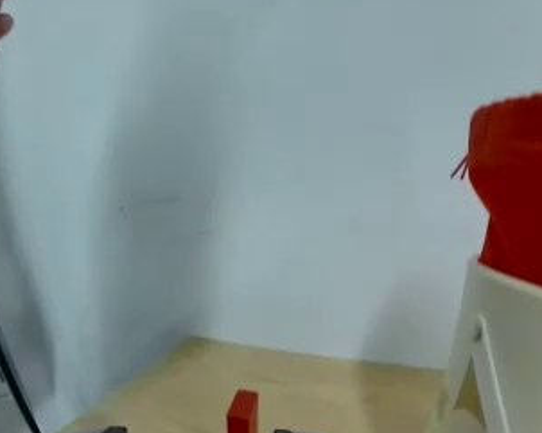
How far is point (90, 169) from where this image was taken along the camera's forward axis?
0.474 meters

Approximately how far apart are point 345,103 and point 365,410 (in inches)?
14.25

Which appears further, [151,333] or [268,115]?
[151,333]

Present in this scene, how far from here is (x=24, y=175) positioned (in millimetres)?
542

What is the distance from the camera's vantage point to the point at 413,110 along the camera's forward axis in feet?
1.117

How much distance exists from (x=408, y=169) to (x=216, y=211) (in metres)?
0.262

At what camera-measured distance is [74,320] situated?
1.742ft

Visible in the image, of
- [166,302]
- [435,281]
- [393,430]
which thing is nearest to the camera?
[393,430]

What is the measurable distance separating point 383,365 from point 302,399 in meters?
0.141

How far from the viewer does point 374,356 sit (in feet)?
1.156

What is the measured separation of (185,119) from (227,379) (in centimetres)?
38.5

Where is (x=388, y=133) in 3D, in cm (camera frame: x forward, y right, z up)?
(34.9, 14.5, 10.4)

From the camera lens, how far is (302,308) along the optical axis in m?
0.379

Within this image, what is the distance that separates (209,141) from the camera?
406 mm

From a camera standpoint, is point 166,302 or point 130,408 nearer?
point 130,408

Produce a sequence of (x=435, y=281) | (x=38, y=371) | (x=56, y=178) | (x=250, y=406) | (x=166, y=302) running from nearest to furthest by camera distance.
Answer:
(x=250, y=406), (x=435, y=281), (x=166, y=302), (x=56, y=178), (x=38, y=371)

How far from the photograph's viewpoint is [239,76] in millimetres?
390

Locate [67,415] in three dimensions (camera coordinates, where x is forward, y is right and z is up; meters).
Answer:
(0.611, -0.717, -0.697)

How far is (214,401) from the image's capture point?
0.840ft

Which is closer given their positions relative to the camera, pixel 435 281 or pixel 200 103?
pixel 435 281

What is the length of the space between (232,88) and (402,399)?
456 mm

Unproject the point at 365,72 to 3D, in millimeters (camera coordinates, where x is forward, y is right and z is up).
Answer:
(352, 123, 183)

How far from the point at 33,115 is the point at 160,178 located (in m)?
0.439
